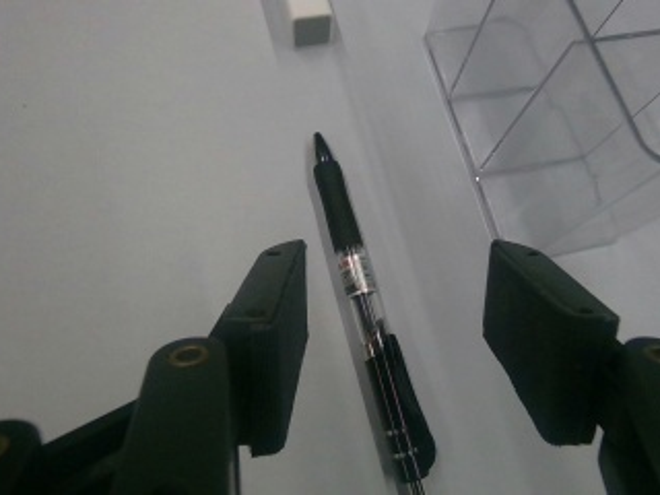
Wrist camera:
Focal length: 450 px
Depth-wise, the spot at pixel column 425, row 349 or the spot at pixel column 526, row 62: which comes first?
the spot at pixel column 526, row 62

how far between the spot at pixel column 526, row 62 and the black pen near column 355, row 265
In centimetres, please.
That's roughly 9.2 centimetres.

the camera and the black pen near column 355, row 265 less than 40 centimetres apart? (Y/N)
Y

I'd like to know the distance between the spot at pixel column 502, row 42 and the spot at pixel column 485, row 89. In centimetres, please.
That's roughly 2.1 centimetres.

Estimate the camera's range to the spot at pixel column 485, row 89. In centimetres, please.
About 17.3 centimetres from the camera.

